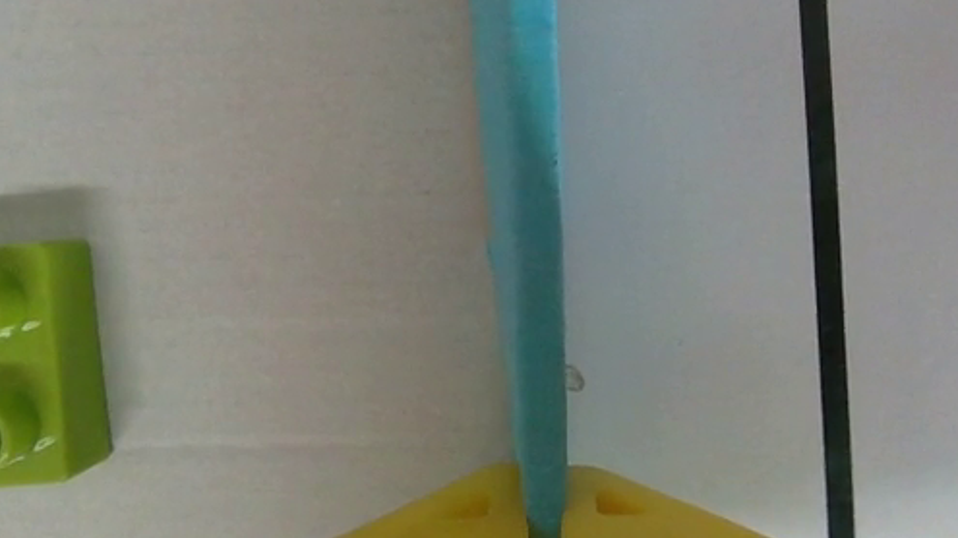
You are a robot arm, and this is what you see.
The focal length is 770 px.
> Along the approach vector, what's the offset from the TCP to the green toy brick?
0.9 cm.
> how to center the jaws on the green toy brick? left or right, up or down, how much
Left 6.9 cm and up 0.7 cm.
